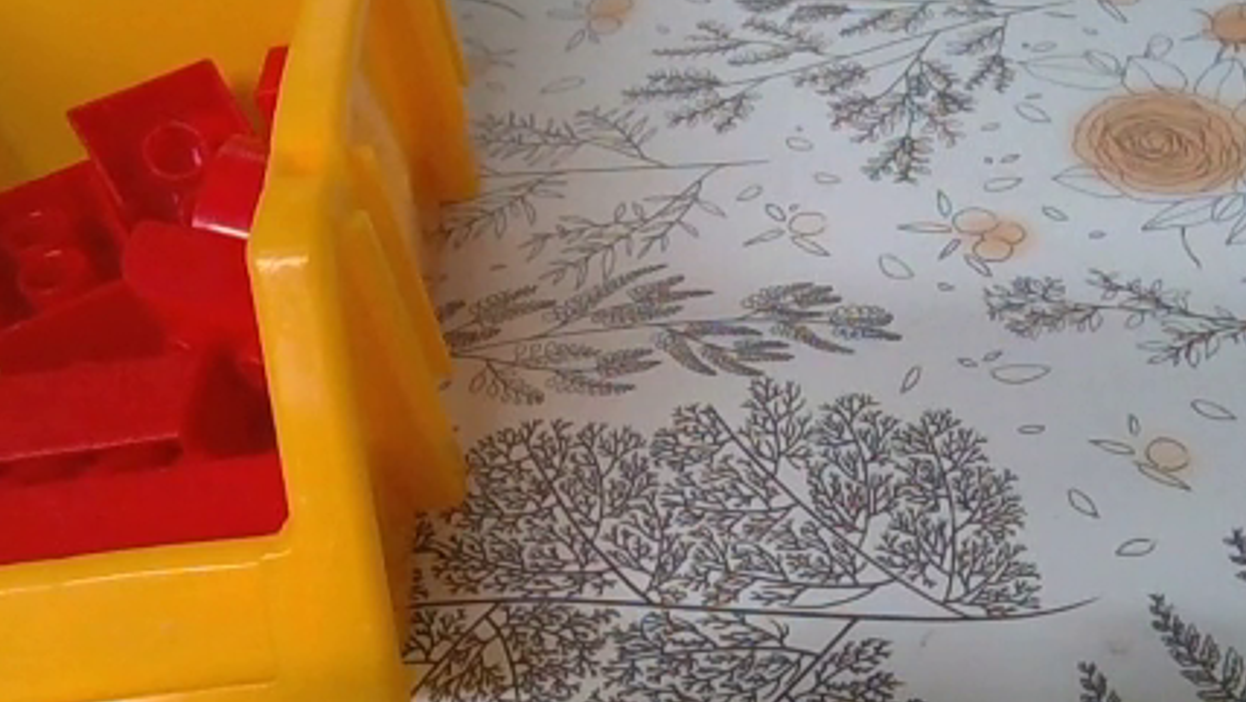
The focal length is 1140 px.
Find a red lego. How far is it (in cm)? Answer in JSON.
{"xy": [155, 135], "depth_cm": 24.3}
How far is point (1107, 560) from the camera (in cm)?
19.3
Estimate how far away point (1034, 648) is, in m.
0.184
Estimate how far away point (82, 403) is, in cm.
18.6
